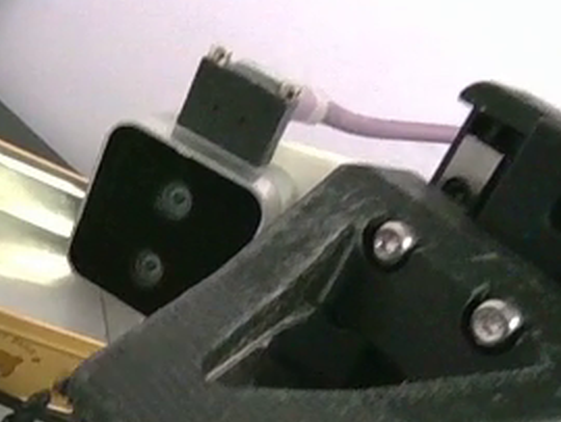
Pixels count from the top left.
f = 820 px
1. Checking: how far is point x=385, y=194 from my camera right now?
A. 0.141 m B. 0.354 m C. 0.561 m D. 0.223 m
A.
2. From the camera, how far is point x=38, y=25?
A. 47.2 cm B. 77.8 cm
B.
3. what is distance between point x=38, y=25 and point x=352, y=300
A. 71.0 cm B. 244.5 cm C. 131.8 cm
A.
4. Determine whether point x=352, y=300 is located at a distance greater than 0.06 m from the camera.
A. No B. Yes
B.
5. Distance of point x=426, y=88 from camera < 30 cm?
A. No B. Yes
A.
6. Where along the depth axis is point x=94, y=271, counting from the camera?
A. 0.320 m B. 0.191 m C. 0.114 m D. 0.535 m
B.
